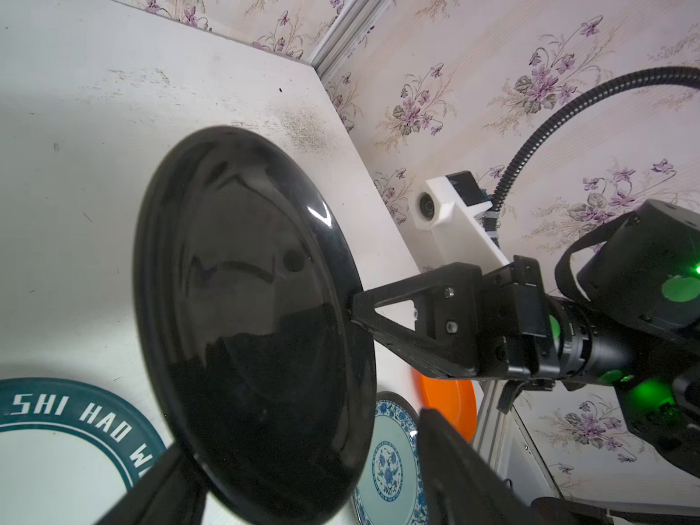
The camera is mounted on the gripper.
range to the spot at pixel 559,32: 48.2cm
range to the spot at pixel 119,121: 26.4cm
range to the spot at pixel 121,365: 20.0cm
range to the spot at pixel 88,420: 17.0cm
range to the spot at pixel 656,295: 18.6cm
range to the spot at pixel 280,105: 46.9cm
